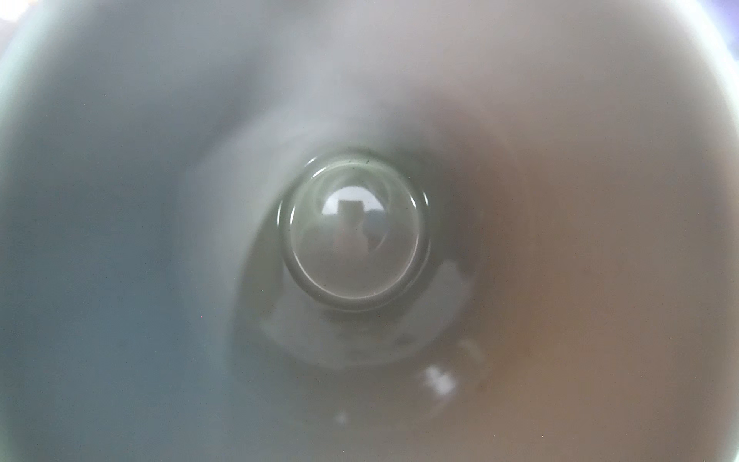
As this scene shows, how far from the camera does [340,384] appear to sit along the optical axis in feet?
0.257

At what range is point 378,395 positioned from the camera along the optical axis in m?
0.075

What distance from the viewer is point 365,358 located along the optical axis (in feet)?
0.292

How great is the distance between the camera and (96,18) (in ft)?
0.163

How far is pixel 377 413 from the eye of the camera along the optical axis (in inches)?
2.67

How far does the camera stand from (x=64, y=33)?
48 mm

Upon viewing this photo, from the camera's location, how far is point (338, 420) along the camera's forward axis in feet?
0.217

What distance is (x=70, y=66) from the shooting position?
5.0 cm
